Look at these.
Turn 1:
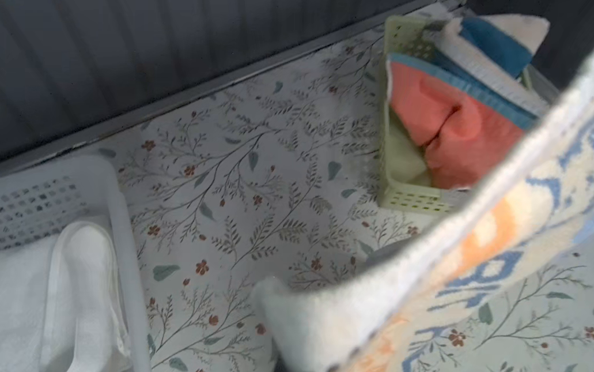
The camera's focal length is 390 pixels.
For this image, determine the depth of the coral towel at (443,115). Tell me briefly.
It's 21in away.
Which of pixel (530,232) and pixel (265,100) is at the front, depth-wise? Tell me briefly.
I'd say pixel (530,232).
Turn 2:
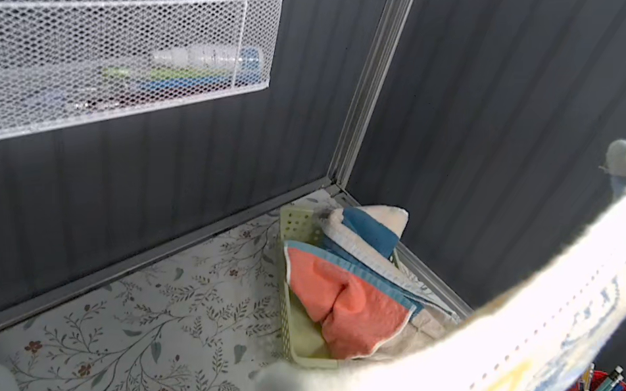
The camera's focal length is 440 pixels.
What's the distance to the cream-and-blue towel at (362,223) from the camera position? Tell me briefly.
31in or so.
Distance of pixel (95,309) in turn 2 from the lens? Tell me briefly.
Pixel (95,309) in turn 2 sits about 26in away.
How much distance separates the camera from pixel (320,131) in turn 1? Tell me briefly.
Looks like 23in.
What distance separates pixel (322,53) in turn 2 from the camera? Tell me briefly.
It's roughly 31in from the lens.
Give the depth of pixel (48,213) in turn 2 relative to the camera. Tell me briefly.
Maybe 24in.
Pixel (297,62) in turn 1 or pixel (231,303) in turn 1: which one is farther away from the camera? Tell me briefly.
Looks like pixel (297,62) in turn 1.
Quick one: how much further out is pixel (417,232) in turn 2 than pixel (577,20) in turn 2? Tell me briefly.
It's 13in farther away.
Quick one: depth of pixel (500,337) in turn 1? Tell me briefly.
Looks like 19in.
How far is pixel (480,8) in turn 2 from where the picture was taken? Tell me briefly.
Maybe 29in.
